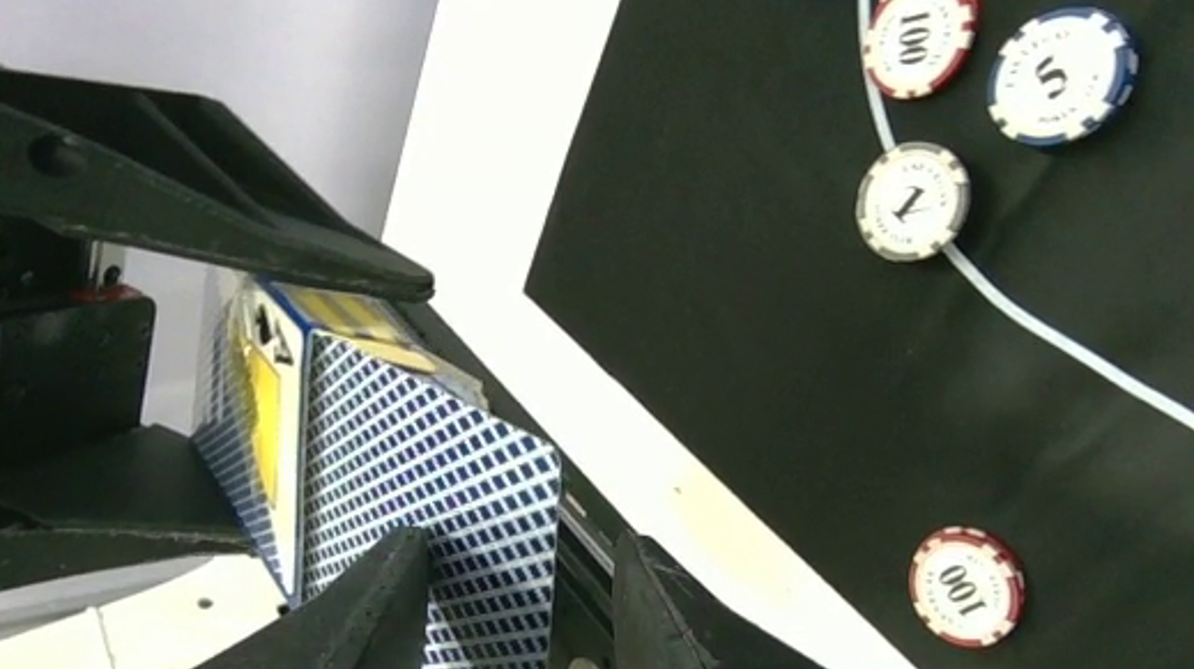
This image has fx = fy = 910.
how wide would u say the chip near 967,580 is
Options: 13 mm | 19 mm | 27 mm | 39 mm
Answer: 39 mm
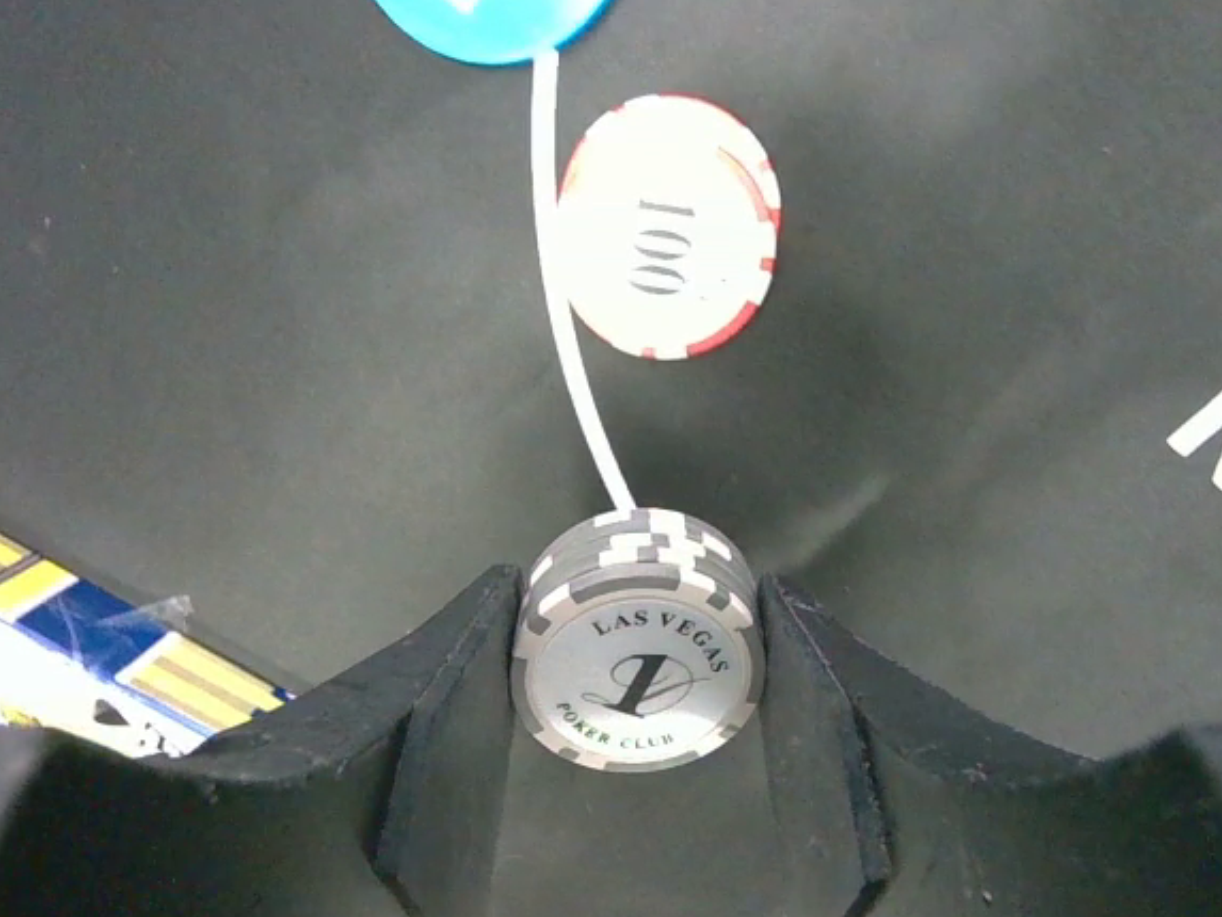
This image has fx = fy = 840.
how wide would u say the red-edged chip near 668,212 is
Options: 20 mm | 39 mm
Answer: 39 mm
